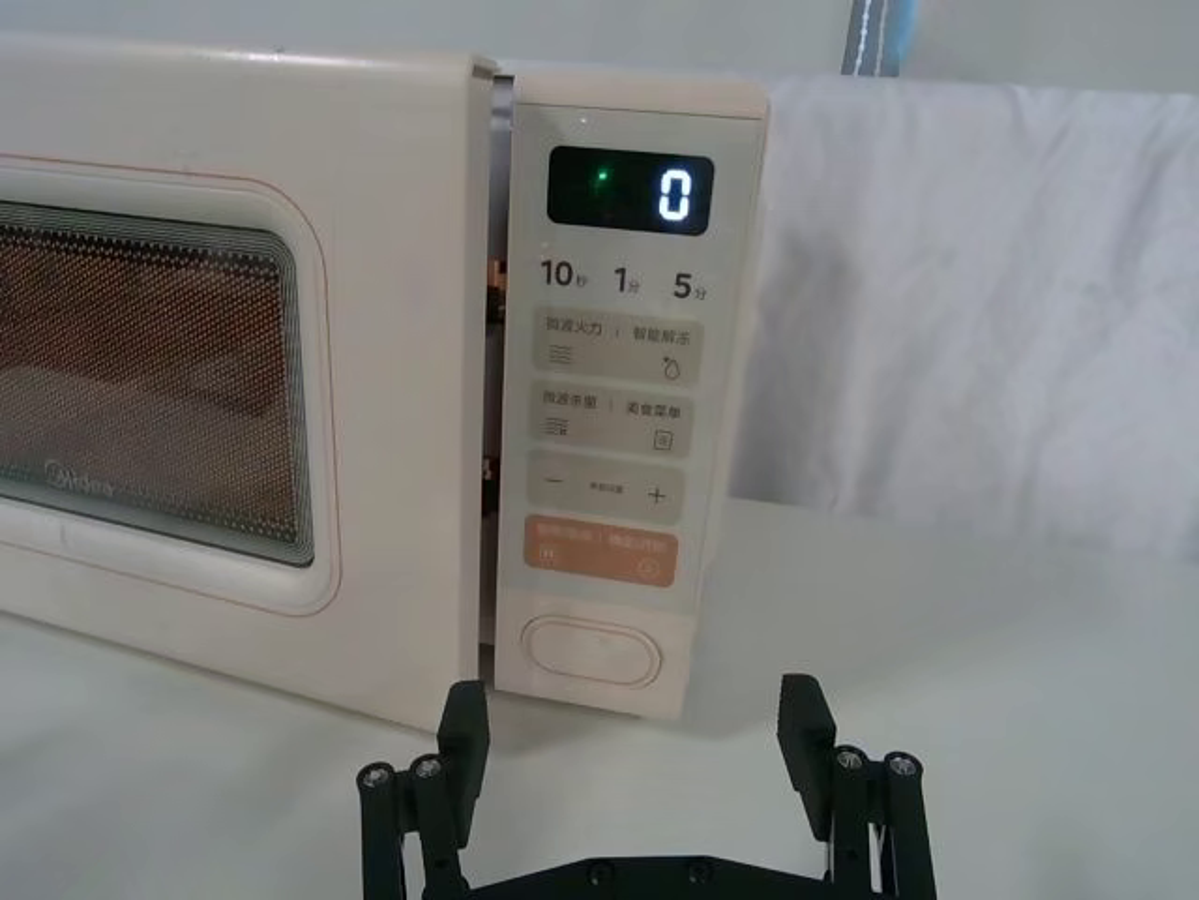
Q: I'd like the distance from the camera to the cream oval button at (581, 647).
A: Around 29.6 centimeters
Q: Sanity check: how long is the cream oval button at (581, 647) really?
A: Around 5.7 centimeters
